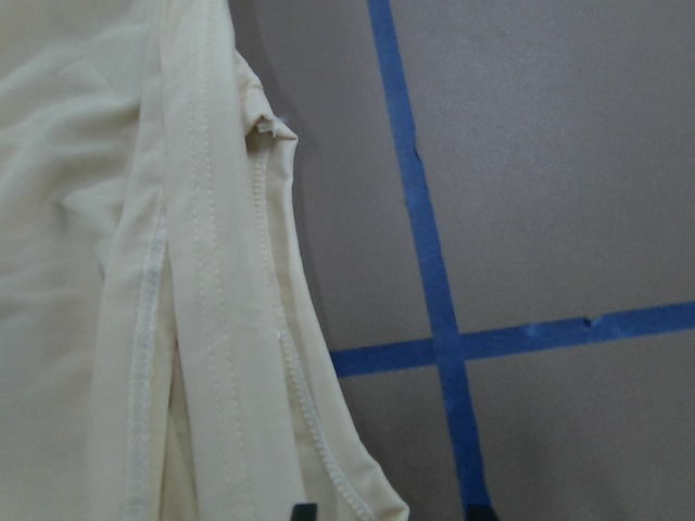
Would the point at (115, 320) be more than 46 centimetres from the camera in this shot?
no
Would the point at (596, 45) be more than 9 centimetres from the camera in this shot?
yes
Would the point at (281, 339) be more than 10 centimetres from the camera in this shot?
yes
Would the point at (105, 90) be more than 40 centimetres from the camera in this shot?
no
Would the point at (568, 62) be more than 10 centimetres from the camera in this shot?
yes
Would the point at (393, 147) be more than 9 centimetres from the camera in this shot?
yes
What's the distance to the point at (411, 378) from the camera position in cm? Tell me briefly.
That's 18.5 centimetres.
